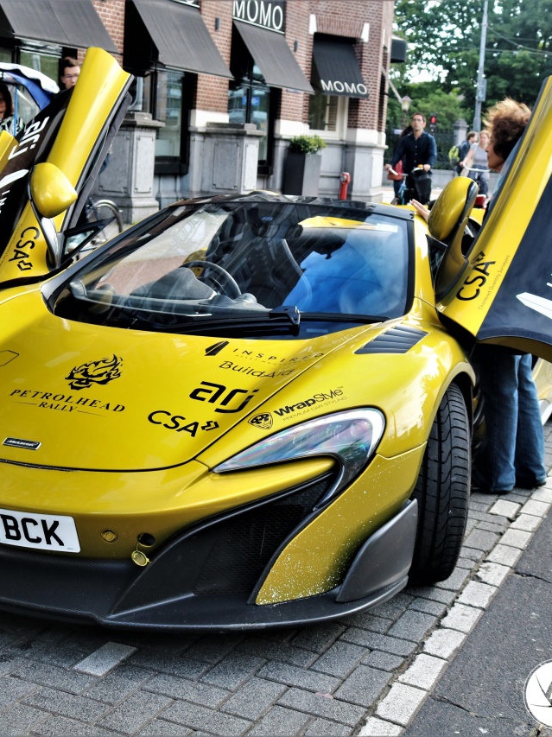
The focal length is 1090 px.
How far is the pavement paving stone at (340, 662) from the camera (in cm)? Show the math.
Edges: (312, 666), (369, 651)
Real size ≈ 17.9 cm
Size in the image = √((369 - 312)² + (666 - 651)²) = 59 px
Distance from the camera = focal length · real size / size in the image = 1090 · 17.9 / 59 = 330.7 cm
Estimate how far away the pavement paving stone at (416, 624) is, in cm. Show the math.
Edges: (388, 633), (437, 617)
Real size ≈ 17.0 cm
Size in the image = √((437 - 388)² + (633 - 617)²) = 52 px
Distance from the camera = focal length · real size / size in the image = 1090 · 17.0 / 52 = 356.3 cm
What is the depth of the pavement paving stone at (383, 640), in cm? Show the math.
Edges: (342, 635), (415, 649)
Real size ≈ 23.3 cm
Size in the image = √((415 - 342)² + (649 - 635)²) = 74 px
Distance from the camera = focal length · real size / size in the image = 1090 · 23.3 / 74 = 343.2 cm
